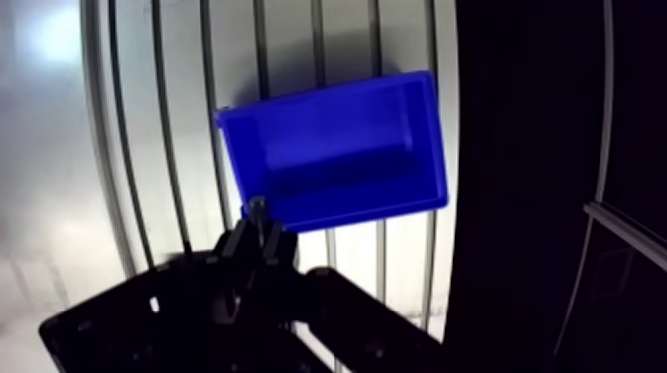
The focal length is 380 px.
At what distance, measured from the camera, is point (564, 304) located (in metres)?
1.56

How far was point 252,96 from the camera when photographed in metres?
0.33

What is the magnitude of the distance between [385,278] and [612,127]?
4.781ft

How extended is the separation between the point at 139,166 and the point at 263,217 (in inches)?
9.42

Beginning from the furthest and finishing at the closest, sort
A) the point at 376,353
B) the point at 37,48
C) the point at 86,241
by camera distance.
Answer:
1. the point at 86,241
2. the point at 37,48
3. the point at 376,353

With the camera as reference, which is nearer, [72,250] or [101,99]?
[101,99]

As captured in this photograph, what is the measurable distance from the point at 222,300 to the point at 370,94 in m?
0.25

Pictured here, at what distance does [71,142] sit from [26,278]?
0.738ft

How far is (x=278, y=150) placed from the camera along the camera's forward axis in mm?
339

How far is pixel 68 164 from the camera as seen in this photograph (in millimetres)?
334

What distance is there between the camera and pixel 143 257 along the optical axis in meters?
0.38

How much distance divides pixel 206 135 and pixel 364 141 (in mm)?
145

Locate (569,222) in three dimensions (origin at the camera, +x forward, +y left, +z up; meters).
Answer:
(1.411, -1.039, -0.112)

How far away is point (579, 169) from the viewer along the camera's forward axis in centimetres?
133.0

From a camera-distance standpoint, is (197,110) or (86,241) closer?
(197,110)

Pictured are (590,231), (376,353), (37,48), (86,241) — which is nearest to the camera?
(376,353)

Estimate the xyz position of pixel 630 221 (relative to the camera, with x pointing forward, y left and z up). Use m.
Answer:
(1.209, -1.247, -0.103)

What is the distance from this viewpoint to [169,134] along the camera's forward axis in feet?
1.12

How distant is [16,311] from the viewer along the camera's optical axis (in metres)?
0.40

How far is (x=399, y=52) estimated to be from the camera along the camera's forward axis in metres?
0.31

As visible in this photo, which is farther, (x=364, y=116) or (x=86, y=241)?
(x=86, y=241)

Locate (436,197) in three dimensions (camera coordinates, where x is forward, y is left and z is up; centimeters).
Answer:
(28.3, -8.1, -0.1)

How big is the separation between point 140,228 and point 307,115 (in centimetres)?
21.5
